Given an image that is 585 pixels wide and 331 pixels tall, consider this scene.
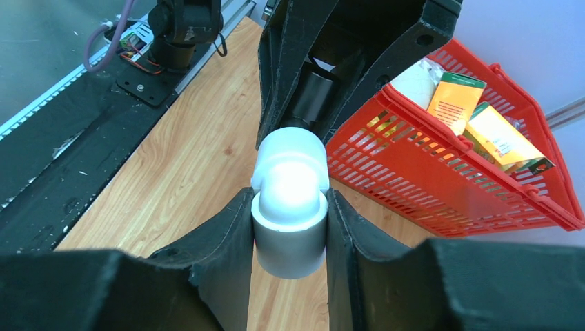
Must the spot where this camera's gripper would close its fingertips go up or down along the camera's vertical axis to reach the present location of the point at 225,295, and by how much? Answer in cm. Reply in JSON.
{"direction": "down", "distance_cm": 1.8}

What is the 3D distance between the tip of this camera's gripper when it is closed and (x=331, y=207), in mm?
37

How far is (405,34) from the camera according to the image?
14.0cm

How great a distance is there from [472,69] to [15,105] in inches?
30.41

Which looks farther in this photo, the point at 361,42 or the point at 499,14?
the point at 499,14

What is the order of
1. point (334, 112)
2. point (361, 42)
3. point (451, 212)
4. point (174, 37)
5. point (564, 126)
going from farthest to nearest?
point (564, 126)
point (451, 212)
point (174, 37)
point (334, 112)
point (361, 42)

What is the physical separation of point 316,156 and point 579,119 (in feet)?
2.701

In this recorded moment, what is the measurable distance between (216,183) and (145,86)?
0.187m

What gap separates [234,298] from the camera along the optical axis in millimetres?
92

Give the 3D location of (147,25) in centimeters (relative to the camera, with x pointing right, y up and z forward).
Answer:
(-25.0, 24.3, 51.7)

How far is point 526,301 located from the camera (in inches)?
1.21

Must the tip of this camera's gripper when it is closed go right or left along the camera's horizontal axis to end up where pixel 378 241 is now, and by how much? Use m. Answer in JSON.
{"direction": "right", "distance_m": 0.032}

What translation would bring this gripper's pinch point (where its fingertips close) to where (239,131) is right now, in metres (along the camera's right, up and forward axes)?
(-0.081, 0.075, 0.372)

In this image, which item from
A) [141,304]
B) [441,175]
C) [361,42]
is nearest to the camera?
[141,304]

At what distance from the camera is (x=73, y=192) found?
355 millimetres

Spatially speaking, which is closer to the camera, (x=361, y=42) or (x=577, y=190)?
(x=361, y=42)

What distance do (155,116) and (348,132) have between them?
29.6 cm

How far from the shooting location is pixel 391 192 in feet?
1.840

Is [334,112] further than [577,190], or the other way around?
[577,190]

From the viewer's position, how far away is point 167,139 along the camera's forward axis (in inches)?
17.62

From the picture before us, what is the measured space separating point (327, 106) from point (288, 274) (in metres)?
0.103

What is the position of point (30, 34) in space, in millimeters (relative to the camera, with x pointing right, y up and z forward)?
(-362, 181, 410)

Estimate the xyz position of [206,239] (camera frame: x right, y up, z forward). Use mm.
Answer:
(-24, -22, 87)

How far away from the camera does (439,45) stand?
0.142m

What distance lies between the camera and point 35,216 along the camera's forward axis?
0.327 m

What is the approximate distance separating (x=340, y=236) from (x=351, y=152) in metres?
0.409

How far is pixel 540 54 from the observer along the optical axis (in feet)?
1.984
